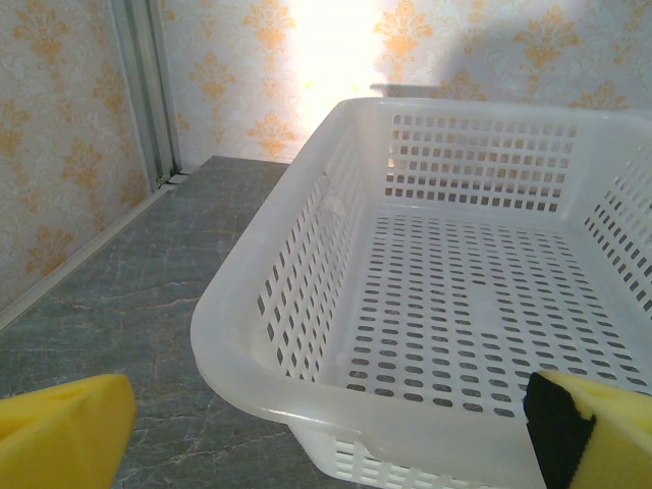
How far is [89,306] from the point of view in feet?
0.917

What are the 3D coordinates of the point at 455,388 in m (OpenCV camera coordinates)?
(0.075, 0.080, 0.223)

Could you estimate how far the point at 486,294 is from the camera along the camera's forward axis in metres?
0.292

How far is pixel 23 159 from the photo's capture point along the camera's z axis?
1.119 feet

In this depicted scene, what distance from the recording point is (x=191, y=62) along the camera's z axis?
47.1 cm

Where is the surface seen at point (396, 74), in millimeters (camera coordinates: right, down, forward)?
(83, -187, 437)

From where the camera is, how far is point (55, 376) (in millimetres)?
230

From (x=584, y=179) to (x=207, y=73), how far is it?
0.417 m

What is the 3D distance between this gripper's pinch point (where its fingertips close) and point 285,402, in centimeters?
1.5

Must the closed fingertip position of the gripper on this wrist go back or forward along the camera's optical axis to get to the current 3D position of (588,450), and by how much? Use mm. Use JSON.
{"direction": "back", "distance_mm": 22}

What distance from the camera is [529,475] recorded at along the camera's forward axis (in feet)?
0.290

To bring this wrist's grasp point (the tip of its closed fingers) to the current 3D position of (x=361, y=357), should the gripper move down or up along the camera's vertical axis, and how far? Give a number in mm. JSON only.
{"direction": "down", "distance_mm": 32}

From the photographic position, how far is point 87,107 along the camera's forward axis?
0.402m

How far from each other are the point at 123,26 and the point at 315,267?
379 millimetres

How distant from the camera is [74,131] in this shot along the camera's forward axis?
0.391 metres

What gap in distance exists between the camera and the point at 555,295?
292 mm

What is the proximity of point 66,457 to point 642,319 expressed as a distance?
31.9 centimetres

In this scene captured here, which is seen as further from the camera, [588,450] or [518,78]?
[518,78]

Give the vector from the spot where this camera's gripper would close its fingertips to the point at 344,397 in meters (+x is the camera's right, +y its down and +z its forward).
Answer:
(0.005, 0.005, 0.010)

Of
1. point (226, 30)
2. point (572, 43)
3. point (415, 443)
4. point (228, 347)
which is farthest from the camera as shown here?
point (226, 30)

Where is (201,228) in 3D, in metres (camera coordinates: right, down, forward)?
(-0.111, -0.016, 0.372)

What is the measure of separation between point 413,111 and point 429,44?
0.326 feet

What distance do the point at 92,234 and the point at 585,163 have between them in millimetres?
495

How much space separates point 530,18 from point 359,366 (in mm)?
377

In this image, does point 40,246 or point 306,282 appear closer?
point 306,282

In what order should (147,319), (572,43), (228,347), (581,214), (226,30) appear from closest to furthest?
(228,347) < (147,319) < (581,214) < (572,43) < (226,30)

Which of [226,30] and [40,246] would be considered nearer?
[40,246]
